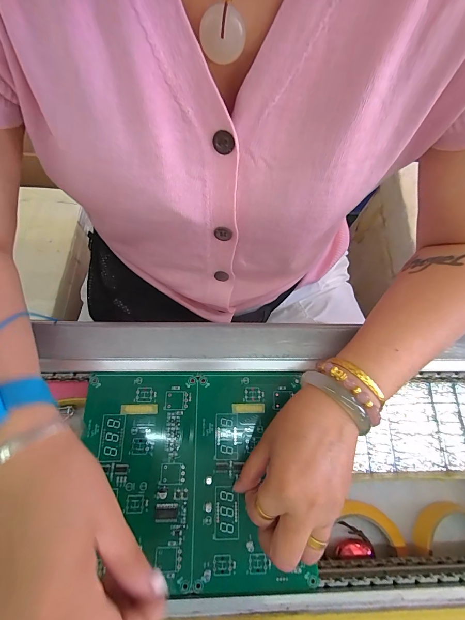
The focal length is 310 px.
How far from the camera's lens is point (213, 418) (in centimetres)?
28.4

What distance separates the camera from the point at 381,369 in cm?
23.8

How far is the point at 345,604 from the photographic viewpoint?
238 millimetres

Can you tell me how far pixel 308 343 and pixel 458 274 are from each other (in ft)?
0.456

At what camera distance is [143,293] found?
38.0cm

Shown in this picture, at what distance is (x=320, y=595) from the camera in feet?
0.796

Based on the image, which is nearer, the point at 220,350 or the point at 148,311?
the point at 220,350

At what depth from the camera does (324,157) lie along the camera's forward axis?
0.204 metres

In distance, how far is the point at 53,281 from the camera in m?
0.540

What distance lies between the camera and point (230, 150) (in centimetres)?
20.7

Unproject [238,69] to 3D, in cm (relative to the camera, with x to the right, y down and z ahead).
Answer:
(0.4, -14.4, 18.3)

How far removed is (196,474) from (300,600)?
12.2 cm

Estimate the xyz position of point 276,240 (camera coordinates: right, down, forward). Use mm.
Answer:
(38, -60, 265)

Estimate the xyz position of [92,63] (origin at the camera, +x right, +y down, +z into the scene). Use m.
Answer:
(-0.076, -0.134, 0.166)

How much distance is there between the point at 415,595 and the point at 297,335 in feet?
0.738

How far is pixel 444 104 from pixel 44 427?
0.318 m

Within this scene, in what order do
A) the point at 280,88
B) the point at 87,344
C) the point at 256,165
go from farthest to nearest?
the point at 87,344 → the point at 256,165 → the point at 280,88

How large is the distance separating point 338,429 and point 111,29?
27.5 centimetres

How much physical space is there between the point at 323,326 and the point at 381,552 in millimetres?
246

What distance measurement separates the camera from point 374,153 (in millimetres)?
210

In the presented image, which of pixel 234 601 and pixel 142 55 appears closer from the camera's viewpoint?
pixel 142 55

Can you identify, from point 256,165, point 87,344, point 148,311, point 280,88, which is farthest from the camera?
point 148,311

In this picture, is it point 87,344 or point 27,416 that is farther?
point 87,344
